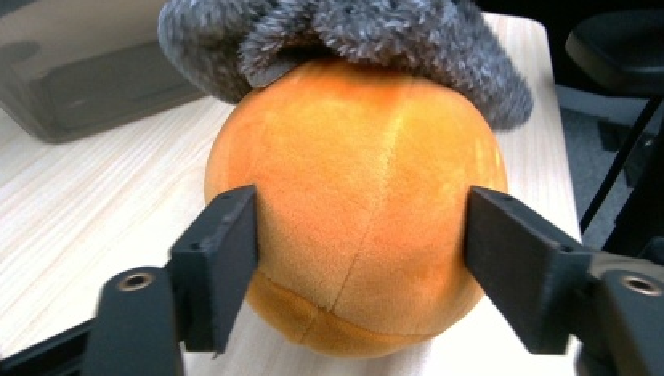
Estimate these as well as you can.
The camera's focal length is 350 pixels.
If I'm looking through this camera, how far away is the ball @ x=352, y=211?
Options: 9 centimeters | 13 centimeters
9 centimeters
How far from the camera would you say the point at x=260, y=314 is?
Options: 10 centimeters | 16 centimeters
10 centimeters
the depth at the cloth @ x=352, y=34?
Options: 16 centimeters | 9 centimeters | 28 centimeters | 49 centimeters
9 centimeters
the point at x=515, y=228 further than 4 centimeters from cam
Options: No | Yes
Yes
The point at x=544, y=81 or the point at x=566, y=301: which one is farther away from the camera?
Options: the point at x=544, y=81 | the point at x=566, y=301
the point at x=544, y=81
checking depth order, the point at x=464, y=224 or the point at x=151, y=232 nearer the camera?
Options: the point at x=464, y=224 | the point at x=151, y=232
the point at x=464, y=224
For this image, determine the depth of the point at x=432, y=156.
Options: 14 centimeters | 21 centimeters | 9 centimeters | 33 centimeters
9 centimeters
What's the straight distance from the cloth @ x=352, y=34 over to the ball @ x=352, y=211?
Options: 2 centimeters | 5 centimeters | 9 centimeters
5 centimeters
